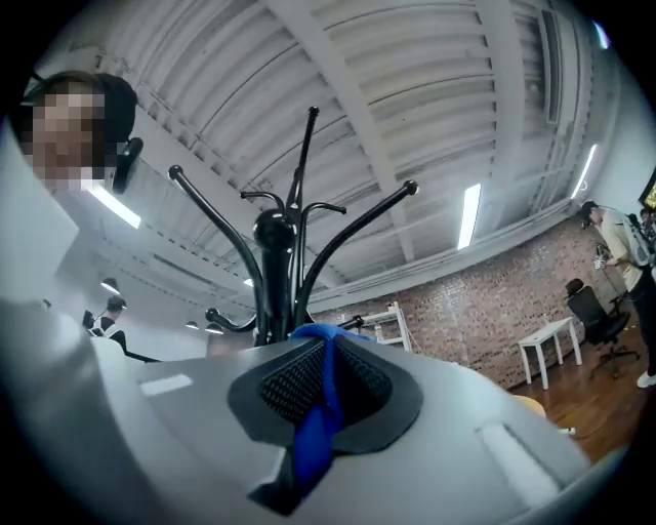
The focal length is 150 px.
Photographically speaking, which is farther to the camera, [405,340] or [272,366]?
[405,340]

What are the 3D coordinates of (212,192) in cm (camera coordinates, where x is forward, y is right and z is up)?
(136.2, -127.1, 73.1)

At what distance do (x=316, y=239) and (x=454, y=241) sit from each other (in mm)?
2786

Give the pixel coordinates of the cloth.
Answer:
(313, 449)

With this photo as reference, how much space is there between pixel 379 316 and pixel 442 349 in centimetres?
128.3

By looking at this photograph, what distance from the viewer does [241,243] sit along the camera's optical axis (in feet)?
0.55

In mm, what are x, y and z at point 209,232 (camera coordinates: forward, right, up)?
(2090, -1925, 441)

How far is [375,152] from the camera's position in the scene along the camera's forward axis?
119.9 cm

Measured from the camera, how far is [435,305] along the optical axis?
8.168ft

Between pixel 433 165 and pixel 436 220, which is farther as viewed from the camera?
pixel 436 220

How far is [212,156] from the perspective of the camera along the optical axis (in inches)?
47.93

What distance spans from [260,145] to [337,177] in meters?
0.88

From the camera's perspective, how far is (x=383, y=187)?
5.046ft

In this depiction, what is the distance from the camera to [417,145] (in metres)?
1.30

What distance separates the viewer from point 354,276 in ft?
11.97

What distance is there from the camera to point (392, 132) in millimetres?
1218

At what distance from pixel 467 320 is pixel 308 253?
303.1cm

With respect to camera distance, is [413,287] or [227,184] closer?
[227,184]
